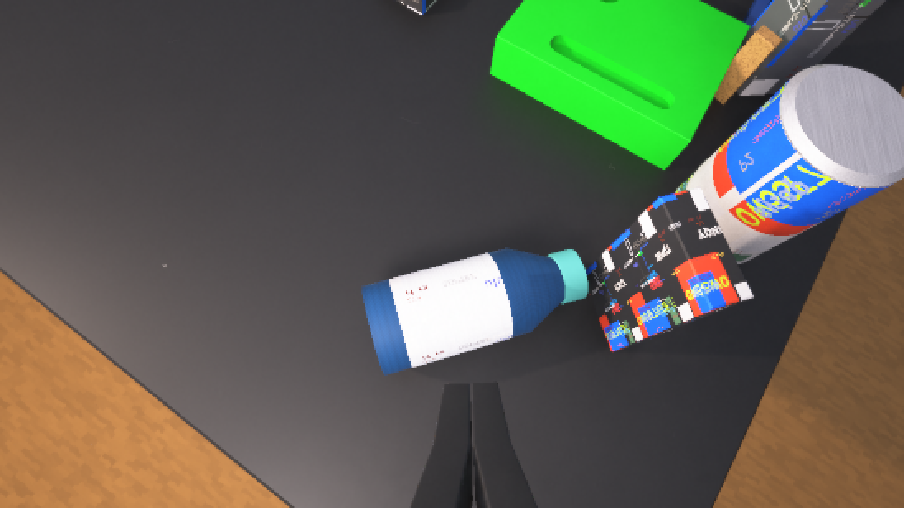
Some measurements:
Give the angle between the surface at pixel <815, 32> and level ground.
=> 90°
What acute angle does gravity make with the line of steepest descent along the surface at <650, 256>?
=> 0°
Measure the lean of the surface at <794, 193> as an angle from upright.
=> 0°
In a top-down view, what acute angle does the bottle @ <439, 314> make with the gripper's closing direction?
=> 15°
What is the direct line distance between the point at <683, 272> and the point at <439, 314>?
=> 5 inches
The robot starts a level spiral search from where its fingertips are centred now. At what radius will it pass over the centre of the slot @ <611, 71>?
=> 9 inches
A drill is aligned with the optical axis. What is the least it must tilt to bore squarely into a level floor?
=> 19°
